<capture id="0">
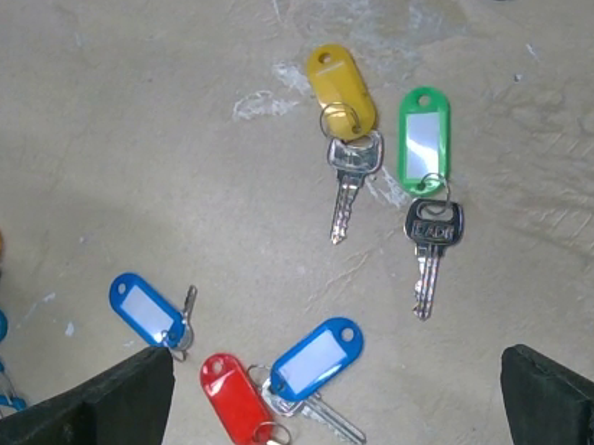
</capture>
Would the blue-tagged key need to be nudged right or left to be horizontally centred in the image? Right
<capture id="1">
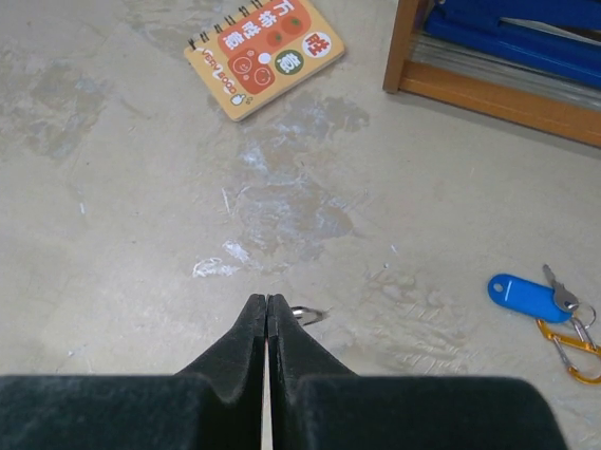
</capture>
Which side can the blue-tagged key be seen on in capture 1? Right
